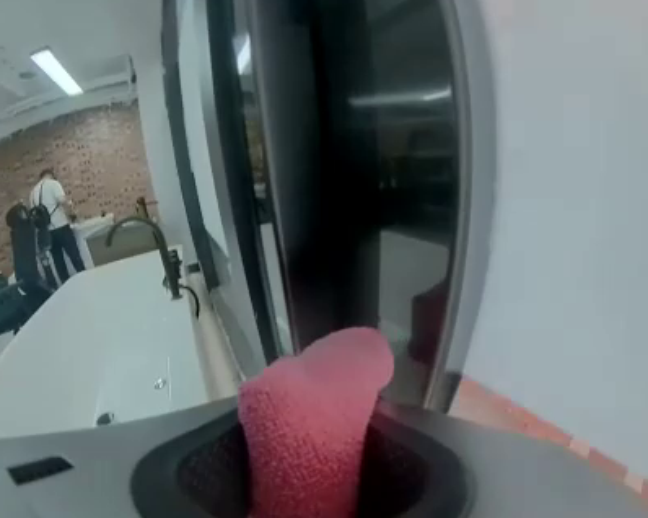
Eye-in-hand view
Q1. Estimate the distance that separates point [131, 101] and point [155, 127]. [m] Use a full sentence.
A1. The straight-line distance between point [131, 101] and point [155, 127] is 1.41 metres.

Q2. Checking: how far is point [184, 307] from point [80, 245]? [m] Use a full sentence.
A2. From point [184, 307] to point [80, 245] it is 3.01 metres.

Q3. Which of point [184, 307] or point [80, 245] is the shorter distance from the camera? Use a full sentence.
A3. The nearer to the camera, of point [184, 307] and point [80, 245], is point [184, 307].

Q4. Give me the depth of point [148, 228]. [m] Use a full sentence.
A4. Point [148, 228] appears at a camera distance of 1.34 metres.

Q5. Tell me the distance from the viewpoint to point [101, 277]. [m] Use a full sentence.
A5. The distance between the camera and point [101, 277] comes out to 1.05 metres.

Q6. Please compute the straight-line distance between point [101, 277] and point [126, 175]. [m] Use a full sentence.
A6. In the real scene, point [101, 277] and point [126, 175] are separated by 2.39 metres, point to point.

